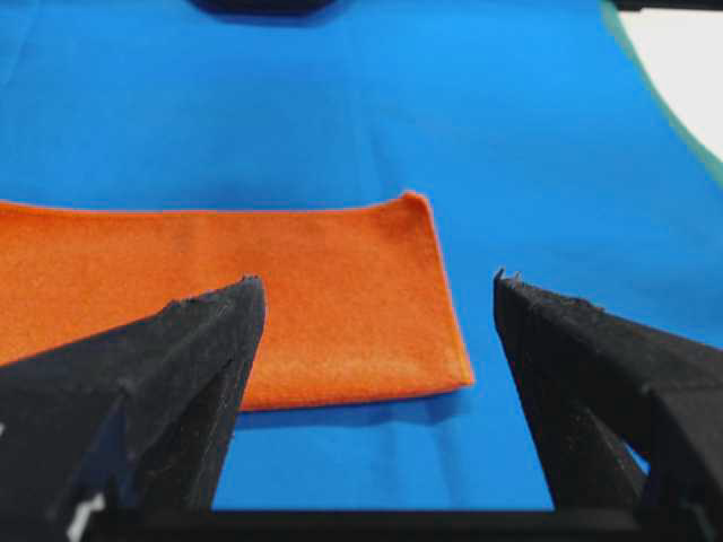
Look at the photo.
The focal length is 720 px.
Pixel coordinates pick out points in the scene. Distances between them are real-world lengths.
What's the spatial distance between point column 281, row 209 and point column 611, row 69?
around 34.3 cm

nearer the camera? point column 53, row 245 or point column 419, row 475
point column 419, row 475

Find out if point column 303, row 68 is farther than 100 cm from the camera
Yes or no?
no

